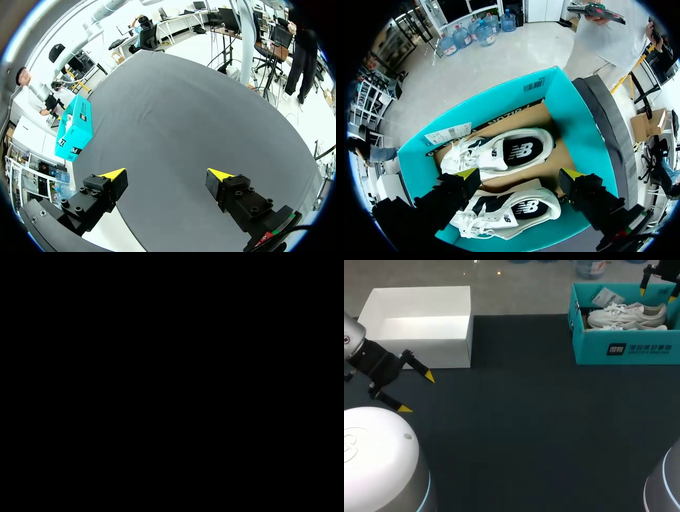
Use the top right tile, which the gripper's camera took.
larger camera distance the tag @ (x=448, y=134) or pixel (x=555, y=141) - Pixel (x=555, y=141).
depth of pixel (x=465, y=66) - 129 cm.
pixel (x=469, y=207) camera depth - 19 cm.
